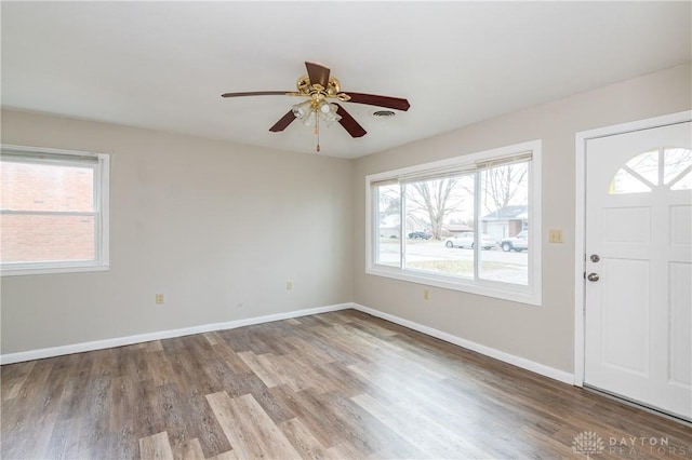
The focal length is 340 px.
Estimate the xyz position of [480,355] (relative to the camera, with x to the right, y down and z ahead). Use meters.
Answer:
(1.38, 1.29, 3.47)

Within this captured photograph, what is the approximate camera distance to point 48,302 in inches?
136

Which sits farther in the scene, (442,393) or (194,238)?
(194,238)

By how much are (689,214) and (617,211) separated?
0.39 metres

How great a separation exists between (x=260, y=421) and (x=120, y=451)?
81cm

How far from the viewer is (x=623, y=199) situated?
8.52 ft

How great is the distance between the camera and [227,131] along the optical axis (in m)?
3.96

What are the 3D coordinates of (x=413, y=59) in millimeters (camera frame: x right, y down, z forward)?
(454, -1143, 2277)

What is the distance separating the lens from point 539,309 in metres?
3.08

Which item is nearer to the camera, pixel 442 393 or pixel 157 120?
pixel 442 393

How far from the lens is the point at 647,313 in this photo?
98.1 inches

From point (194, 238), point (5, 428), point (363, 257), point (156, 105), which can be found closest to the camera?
point (5, 428)

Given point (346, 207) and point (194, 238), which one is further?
point (346, 207)

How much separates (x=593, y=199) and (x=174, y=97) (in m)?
3.61

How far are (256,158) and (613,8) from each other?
392cm

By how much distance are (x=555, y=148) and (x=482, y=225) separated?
1.03 metres

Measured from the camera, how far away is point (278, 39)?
2020mm

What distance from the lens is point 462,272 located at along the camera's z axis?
12.8ft

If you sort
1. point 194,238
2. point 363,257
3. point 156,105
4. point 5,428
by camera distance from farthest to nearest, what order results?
1. point 363,257
2. point 194,238
3. point 156,105
4. point 5,428

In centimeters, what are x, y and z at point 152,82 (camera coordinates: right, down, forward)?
(-150, -115, 264)

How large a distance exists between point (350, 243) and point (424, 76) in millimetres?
3356

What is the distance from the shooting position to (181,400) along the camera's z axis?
8.54 feet

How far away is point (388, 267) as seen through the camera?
495 centimetres
